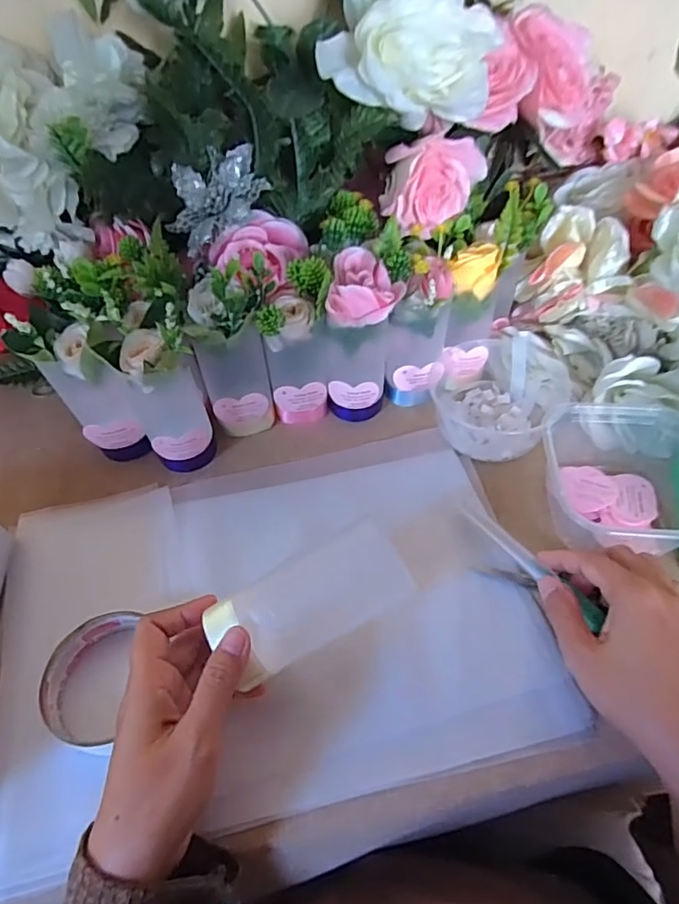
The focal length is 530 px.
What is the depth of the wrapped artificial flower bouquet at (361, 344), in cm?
45.5
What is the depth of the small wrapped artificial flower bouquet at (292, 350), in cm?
44.5
